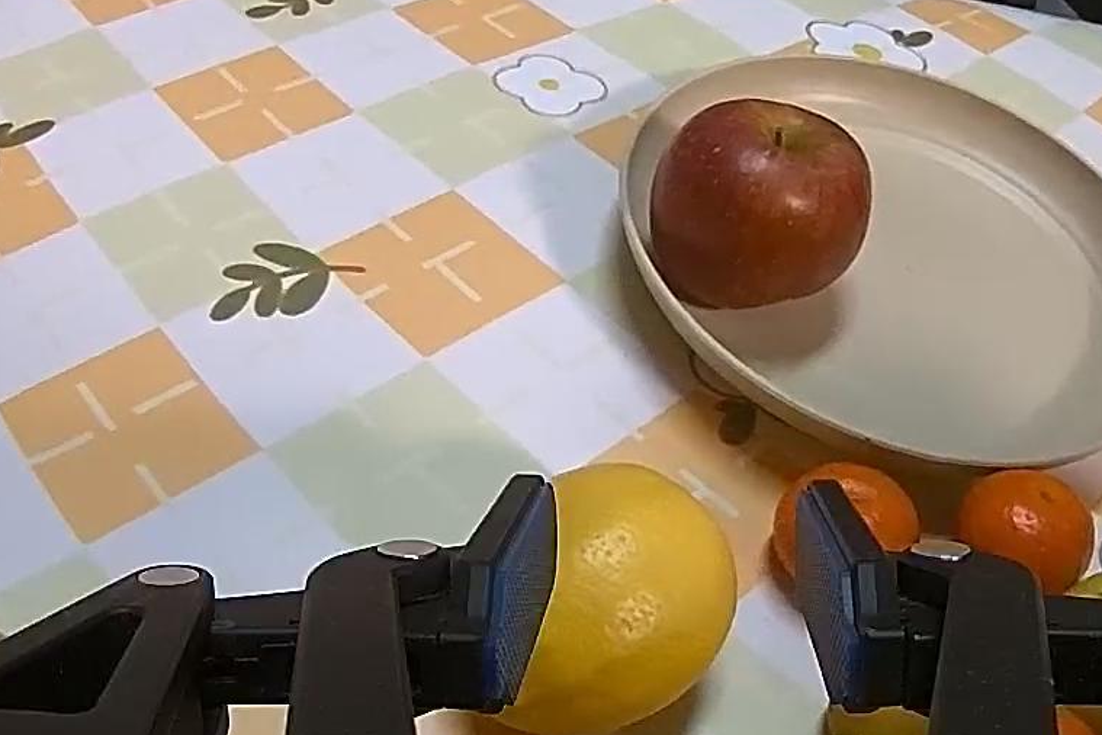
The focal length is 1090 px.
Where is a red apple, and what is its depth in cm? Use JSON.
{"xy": [760, 192], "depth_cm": 29.9}
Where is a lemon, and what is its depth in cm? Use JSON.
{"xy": [646, 593], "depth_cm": 20.8}
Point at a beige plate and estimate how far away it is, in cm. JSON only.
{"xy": [1001, 317], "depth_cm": 35.7}
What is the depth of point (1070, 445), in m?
0.31
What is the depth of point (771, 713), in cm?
24.2
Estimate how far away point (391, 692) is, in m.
0.08
